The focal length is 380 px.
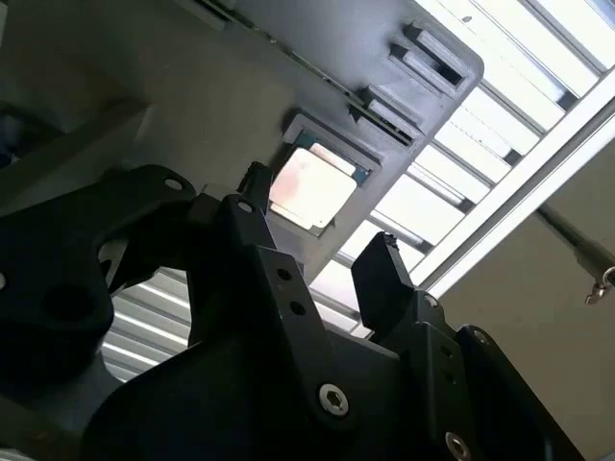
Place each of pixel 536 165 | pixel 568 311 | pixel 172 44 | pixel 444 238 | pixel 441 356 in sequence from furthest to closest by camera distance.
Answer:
1. pixel 568 311
2. pixel 444 238
3. pixel 536 165
4. pixel 172 44
5. pixel 441 356

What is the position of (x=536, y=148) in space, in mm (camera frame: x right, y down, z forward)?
(140, -50, 230)

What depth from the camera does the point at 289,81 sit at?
7.92 inches

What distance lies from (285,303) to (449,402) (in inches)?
1.52

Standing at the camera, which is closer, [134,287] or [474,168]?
[474,168]

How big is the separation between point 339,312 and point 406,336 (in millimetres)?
201

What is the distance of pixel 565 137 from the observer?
0.744 ft

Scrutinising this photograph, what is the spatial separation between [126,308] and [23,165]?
0.196m

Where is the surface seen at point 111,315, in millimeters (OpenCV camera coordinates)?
(-32, 14, 63)

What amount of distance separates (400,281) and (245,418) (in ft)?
0.256

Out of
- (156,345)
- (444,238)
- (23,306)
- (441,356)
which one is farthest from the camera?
(156,345)

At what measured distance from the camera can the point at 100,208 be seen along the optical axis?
0.272ft

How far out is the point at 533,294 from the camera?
132.0cm

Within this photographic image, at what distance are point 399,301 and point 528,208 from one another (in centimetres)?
17.7

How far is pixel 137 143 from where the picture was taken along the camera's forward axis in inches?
8.59

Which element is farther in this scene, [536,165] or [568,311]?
[568,311]

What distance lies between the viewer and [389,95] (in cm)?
20.5

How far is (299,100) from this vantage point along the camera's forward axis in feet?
0.677

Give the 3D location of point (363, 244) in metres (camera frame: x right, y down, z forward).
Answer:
(0.040, 0.010, 0.266)

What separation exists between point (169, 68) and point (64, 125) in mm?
71

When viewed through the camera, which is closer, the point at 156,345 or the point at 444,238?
the point at 444,238

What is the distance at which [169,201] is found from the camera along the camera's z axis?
3.85 inches

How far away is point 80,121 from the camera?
0.212 metres
